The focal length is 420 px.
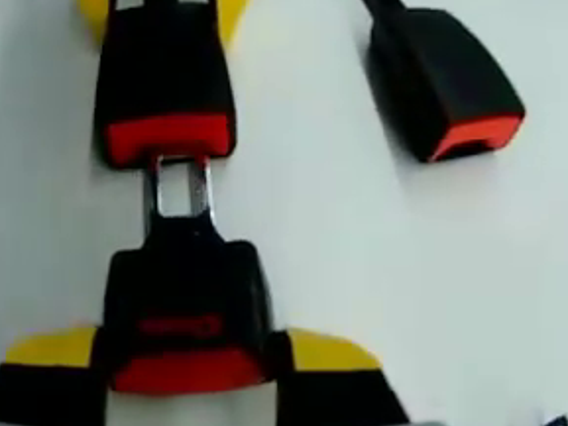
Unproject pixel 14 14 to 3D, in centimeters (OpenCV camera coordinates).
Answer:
(-14.8, -11.1, 17.8)

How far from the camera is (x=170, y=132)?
13.2 centimetres

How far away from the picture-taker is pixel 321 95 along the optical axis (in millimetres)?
176

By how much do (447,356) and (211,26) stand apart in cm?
15.8

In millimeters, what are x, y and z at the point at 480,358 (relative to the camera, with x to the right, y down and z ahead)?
(78, 57, 142)

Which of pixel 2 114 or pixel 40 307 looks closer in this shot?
pixel 40 307

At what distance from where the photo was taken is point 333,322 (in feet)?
0.46

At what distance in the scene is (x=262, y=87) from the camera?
0.17 metres

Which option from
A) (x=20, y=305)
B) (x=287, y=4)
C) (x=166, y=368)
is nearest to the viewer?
(x=166, y=368)

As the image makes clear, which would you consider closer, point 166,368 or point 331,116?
point 166,368

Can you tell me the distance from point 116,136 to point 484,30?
211 millimetres

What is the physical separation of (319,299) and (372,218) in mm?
37

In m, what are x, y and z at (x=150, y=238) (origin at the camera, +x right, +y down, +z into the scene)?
(-0.042, 0.009, 0.127)

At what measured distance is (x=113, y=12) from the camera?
152mm

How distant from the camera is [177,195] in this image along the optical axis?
0.492ft

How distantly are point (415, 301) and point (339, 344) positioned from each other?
5.5cm

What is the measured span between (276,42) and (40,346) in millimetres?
161

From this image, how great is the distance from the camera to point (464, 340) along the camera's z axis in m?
0.14

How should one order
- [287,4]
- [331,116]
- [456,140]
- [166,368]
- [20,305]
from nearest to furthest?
1. [166,368]
2. [20,305]
3. [456,140]
4. [331,116]
5. [287,4]

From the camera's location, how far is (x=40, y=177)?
5.73 inches

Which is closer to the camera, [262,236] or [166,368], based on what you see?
[166,368]

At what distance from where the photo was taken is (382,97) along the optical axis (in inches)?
7.04
